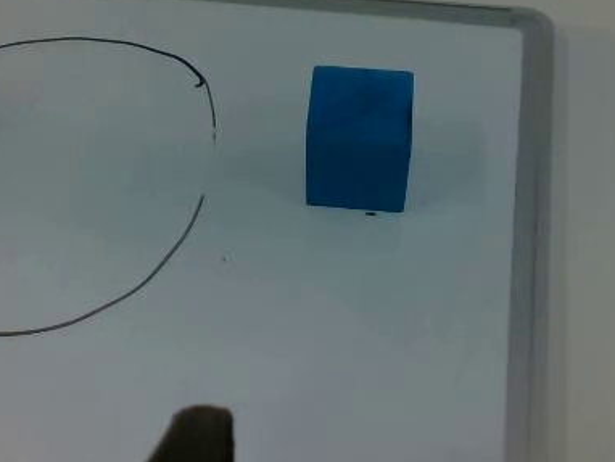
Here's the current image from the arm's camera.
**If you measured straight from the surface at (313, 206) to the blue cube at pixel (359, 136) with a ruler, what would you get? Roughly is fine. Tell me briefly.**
I'd say 54mm.

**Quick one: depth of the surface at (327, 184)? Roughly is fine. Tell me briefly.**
Estimated at 469mm.

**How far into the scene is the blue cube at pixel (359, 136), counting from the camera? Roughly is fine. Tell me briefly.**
445mm, roughly.

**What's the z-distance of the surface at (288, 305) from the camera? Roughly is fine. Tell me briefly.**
Estimated at 447mm.

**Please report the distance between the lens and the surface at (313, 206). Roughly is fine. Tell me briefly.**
That's 484mm.

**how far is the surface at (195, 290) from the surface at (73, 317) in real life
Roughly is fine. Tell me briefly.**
Roughly 57mm in a straight line.

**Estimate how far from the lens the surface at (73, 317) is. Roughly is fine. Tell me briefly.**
444mm, roughly.

